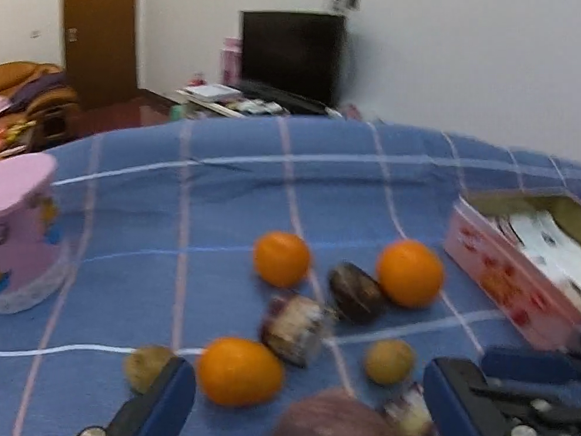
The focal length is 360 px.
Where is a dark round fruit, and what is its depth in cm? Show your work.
Position in the image: (359, 298)
Edges: (341, 263), (370, 322)
Size in the image = √((370 - 341)² + (322 - 263)²) = 66 px
Actual size ≈ 4.0 cm
Distance from the camera = focal length × actual size / size in the image = 360 × 4.0 / 66 = 21.8 cm
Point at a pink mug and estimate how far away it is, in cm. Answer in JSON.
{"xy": [23, 271], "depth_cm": 18.2}
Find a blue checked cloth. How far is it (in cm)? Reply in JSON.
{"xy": [166, 208], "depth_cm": 28.3}
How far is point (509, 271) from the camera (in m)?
0.23
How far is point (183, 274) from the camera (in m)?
0.24
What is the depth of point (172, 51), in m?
2.77
